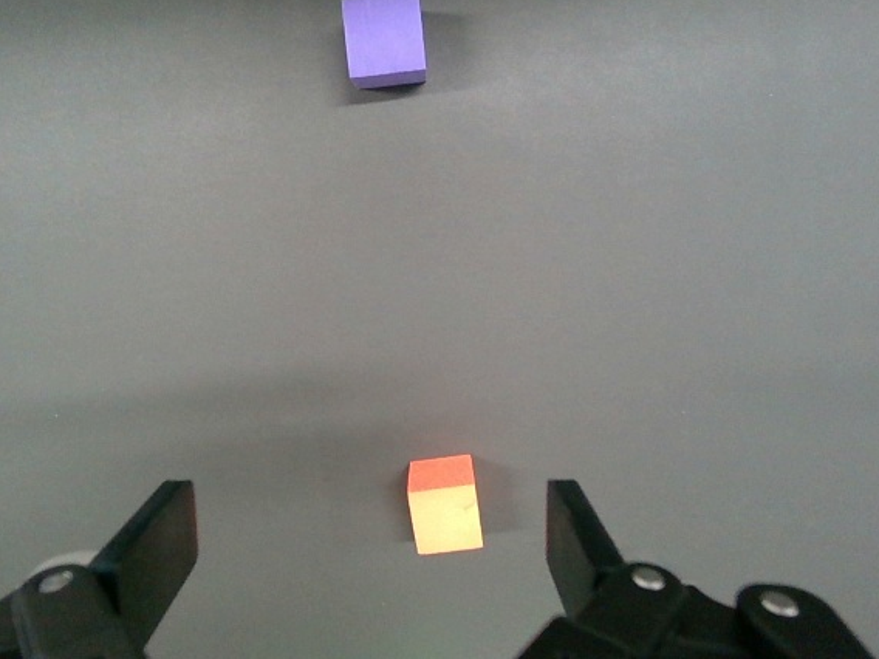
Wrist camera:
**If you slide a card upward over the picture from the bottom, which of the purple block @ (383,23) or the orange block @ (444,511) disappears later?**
the purple block

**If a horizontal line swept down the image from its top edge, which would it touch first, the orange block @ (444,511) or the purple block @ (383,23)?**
the purple block

